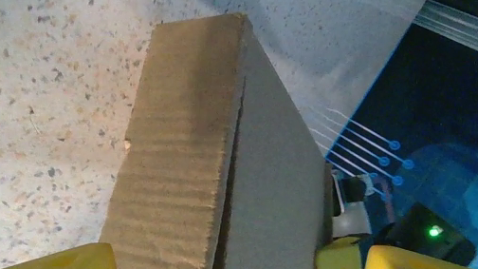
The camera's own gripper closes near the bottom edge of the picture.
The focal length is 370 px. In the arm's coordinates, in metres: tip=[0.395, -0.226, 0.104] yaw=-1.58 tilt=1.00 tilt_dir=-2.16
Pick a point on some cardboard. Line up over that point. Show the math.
Cardboard: pixel (218, 221)
Where the gripper would land: (29, 97)
Gap right in the picture ~ 0.009 m
Gap up in the picture ~ -0.013 m
Picture right, in the arm's axes = (cos(yaw), sin(yaw)) = (cos(-1.58), sin(-1.58)) = (-0.009, -1.000)
Picture up, in the arm's axes = (-sin(yaw), cos(yaw)) = (1.000, -0.009)
Move = gap right * picture right + gap up * picture up = 0.009 * (-0.009, -1.000) + (-0.013) * (1.000, -0.009) = (-0.013, -0.009) m
Goal = tip + move = (0.395, -0.226) + (-0.013, -0.009) = (0.382, -0.235) m
Distance to move = sqrt((-0.013)**2 + (-0.009)**2) = 0.016 m
Lined up before moving (within 0.02 m)? 0.016 < 0.02, so yes
